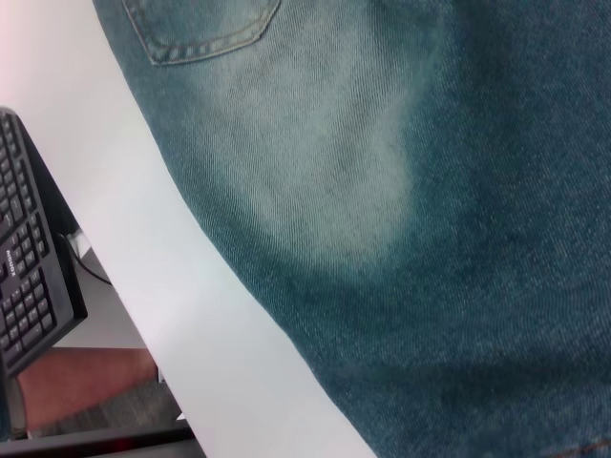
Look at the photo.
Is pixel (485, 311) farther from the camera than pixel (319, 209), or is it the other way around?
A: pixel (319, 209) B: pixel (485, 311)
A
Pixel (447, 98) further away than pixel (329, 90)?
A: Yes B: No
B
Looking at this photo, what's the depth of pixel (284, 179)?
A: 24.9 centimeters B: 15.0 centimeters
A
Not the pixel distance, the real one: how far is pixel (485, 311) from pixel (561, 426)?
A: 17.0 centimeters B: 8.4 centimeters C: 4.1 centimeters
C
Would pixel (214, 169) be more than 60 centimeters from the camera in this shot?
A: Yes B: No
B
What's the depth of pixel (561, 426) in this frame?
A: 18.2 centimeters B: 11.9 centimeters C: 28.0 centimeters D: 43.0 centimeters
A
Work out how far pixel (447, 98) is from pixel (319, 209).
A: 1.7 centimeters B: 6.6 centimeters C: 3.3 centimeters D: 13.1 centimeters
B
